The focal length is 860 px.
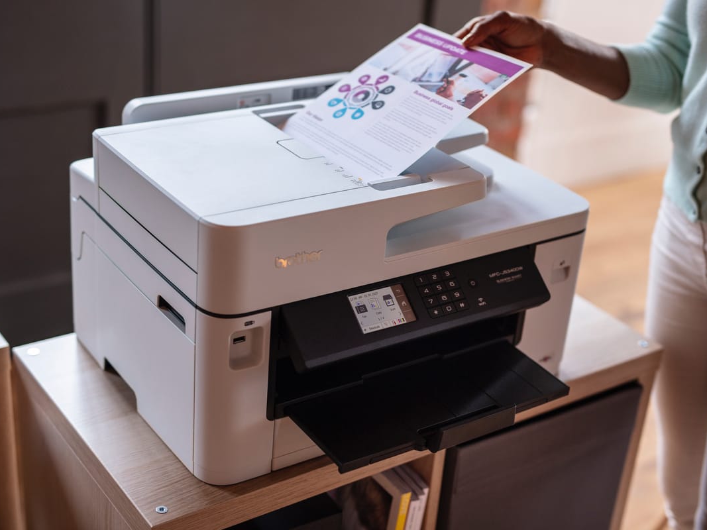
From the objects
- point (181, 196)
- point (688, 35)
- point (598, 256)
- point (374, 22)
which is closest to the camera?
point (181, 196)

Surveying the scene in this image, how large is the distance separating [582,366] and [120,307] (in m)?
0.71

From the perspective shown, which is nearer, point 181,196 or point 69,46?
point 181,196

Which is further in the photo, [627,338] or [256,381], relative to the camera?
[627,338]

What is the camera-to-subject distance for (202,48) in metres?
2.09

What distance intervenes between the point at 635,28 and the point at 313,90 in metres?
2.51

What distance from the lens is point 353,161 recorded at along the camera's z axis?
108 centimetres

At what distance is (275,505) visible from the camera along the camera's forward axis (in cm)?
110

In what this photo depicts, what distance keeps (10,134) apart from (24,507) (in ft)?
2.96

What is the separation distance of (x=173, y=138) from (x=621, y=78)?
76cm

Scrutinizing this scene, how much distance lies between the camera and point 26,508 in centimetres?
143

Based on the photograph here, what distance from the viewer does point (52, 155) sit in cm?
203

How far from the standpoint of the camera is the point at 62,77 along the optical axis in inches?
76.2

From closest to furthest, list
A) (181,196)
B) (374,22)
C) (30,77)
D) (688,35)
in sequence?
(181,196) < (688,35) < (30,77) < (374,22)

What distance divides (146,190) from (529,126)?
254 cm

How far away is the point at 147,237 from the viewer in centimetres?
103

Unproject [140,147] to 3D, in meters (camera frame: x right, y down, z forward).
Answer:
(-0.26, -0.15, 1.07)

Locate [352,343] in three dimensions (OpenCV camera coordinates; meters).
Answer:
(0.00, 0.09, 1.01)

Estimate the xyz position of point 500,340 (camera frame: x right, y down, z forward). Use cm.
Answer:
(21, 11, 121)

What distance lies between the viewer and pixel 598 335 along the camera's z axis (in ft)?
4.74

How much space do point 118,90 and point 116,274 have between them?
101 centimetres

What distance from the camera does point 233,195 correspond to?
3.17 feet

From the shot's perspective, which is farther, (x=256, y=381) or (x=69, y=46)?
(x=69, y=46)
